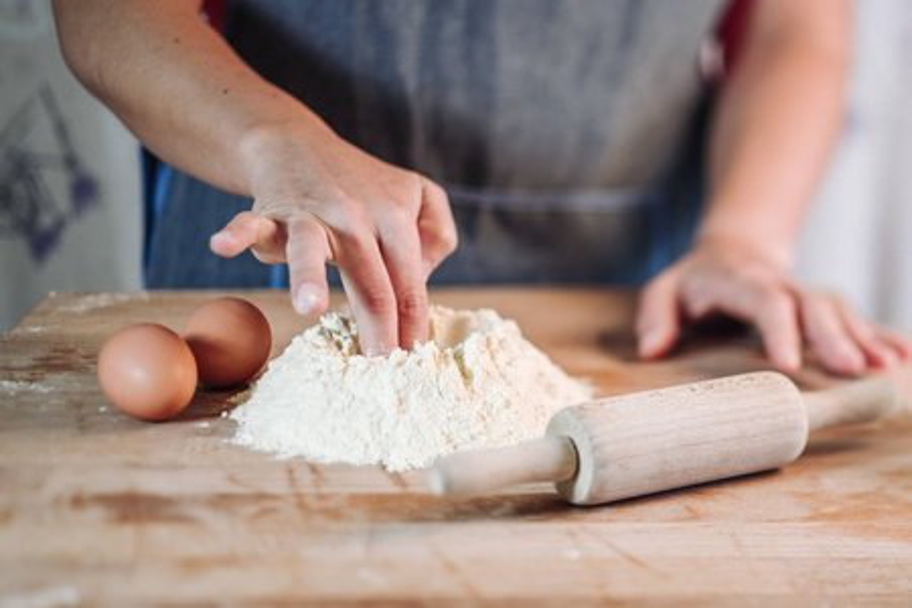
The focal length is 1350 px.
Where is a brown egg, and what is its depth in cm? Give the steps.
Position in the image: (146, 371)
Edges: (106, 343), (189, 400)
Span in the image = √((189 - 106)² + (400 - 343)²) = 101 px
Real span ≈ 4.7 cm
Distance = focal length · real span / span in the image = 1350 · 4.7 / 101 = 62.8 cm
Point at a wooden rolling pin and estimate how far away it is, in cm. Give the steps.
Position in the image: (665, 436)
Edges: (430, 481), (900, 396)
Span in the image = √((900 - 430)² + (481 - 396)²) = 478 px
Real span ≈ 21.8 cm
Distance = focal length · real span / span in the image = 1350 · 21.8 / 478 = 61.6 cm
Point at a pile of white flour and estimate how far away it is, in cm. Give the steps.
Position in the image: (406, 392)
Edges: (232, 416), (584, 384)
Span in the image = √((584 - 232)² + (416 - 384)²) = 353 px
Real span ≈ 17.0 cm
Distance = focal length · real span / span in the image = 1350 · 17.0 / 353 = 65.0 cm
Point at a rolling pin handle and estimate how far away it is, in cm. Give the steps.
Position in the image: (503, 467)
Edges: (430, 479), (576, 457)
Span in the image = √((576 - 430)² + (479 - 457)²) = 148 px
Real span ≈ 6.3 cm
Distance = focal length · real span / span in the image = 1350 · 6.3 / 148 = 57.5 cm
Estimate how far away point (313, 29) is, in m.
0.883
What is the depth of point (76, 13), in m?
0.776
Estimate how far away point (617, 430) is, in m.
0.600
